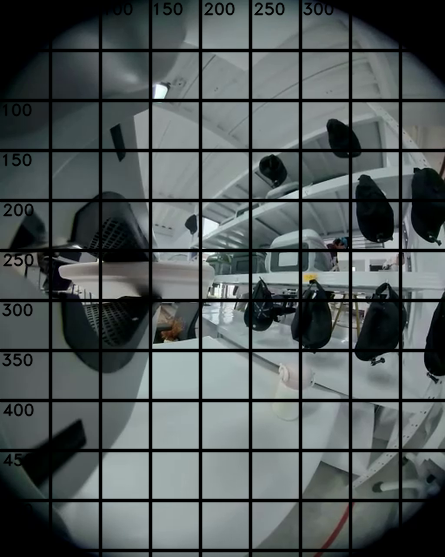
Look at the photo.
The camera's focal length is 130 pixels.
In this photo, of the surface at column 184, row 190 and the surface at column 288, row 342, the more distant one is the surface at column 184, row 190.
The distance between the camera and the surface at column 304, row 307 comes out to 0.45 meters.
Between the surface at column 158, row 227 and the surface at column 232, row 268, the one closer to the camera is the surface at column 232, row 268.
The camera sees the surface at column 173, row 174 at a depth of 2.00 meters.
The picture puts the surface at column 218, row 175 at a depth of 2.03 meters.
